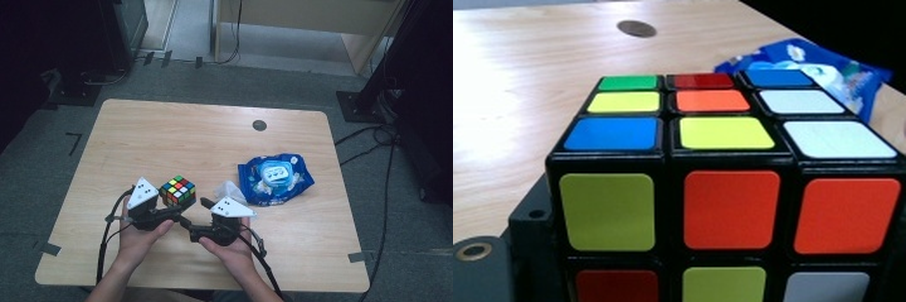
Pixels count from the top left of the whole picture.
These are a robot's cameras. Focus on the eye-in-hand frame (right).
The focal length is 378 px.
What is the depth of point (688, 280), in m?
0.07
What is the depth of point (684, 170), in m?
0.06
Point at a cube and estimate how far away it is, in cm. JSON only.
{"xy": [728, 217], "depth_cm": 6.4}
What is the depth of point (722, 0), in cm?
61.5
